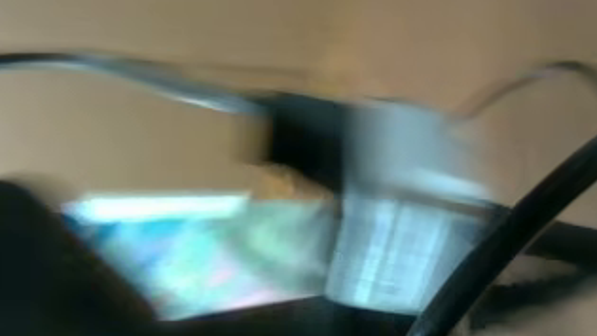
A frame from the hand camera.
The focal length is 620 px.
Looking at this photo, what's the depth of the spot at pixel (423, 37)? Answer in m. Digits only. 0.599
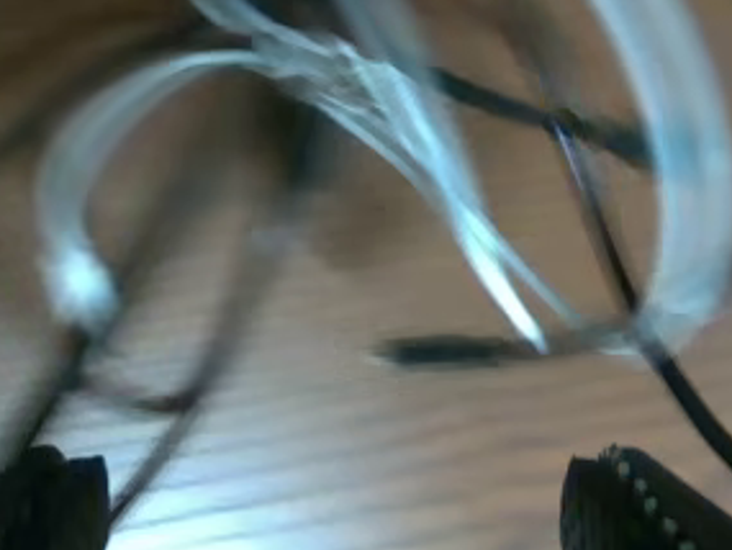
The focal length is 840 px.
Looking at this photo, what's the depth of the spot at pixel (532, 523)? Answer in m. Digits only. 0.250
